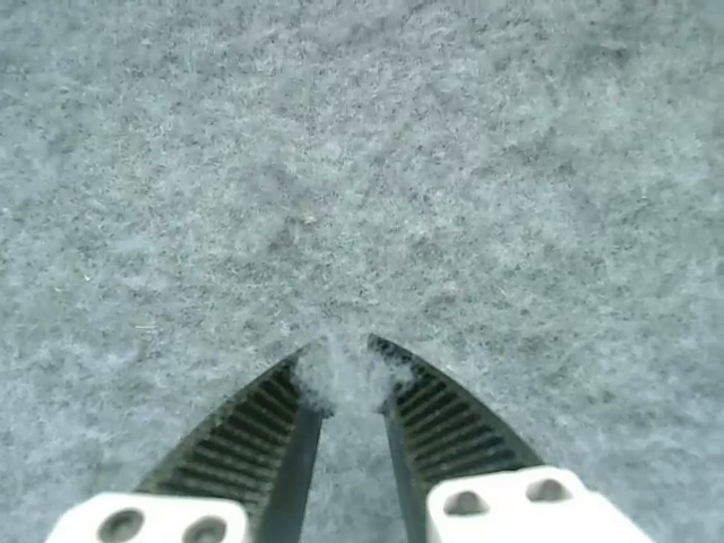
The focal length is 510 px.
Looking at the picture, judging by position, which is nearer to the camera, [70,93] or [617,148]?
[617,148]

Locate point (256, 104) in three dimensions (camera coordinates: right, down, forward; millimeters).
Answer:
(-35, -55, 168)

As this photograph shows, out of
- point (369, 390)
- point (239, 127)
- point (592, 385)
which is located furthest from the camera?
point (239, 127)

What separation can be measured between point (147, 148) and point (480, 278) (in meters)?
0.115

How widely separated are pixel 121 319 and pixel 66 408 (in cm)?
3.0

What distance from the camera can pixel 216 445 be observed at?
0.094m

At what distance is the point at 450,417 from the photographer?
10.1 centimetres

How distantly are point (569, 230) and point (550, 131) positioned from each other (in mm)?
31

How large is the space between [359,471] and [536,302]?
68mm

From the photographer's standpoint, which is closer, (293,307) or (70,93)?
(293,307)

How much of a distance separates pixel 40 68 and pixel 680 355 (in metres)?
0.225

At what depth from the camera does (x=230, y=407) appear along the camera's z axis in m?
0.104

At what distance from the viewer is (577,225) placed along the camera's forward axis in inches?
5.85

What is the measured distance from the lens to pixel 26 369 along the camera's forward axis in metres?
0.157

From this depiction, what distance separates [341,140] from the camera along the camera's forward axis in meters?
0.162

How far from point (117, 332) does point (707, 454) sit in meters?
0.169

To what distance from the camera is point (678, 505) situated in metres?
0.131

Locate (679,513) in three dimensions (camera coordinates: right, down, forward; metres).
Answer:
(0.081, 0.061, 0.130)

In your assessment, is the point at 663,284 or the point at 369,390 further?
the point at 663,284

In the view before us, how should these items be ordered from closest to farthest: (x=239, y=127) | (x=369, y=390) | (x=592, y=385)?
(x=369, y=390) < (x=592, y=385) < (x=239, y=127)

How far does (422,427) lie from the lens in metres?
0.100

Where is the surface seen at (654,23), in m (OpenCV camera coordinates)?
(0.092, -0.079, 0.160)

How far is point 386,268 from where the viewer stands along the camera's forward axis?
152 mm
